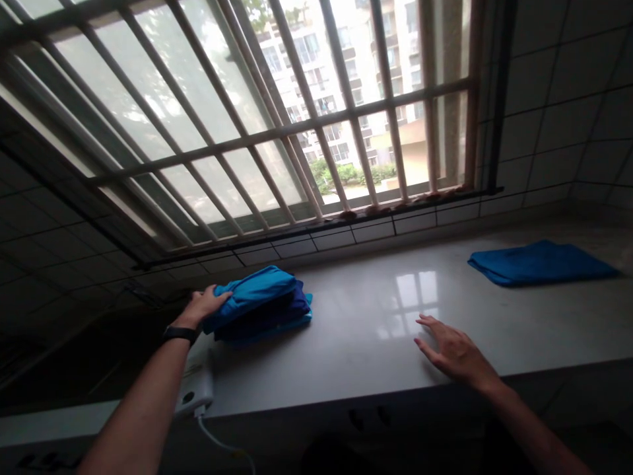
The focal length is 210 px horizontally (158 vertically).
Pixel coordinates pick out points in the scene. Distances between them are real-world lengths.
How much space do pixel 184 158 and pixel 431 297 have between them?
4.192ft

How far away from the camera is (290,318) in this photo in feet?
1.683

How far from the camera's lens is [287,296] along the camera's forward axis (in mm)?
534

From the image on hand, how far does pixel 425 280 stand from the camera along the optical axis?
37.81 inches

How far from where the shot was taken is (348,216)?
714 millimetres

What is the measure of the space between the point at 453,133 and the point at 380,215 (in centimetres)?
38.5

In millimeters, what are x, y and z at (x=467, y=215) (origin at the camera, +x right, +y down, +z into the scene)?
(536, -103, 698)

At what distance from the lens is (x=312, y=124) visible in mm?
556

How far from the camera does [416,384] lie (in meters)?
0.324

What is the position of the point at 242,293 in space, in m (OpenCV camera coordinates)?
(-0.171, 0.173, 0.493)

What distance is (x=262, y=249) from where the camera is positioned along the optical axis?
0.804m

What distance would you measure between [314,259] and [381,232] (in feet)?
0.953

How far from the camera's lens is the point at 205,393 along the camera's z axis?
402mm

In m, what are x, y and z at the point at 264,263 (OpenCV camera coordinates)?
(-0.204, 0.139, 0.842)

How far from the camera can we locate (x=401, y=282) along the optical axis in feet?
3.087
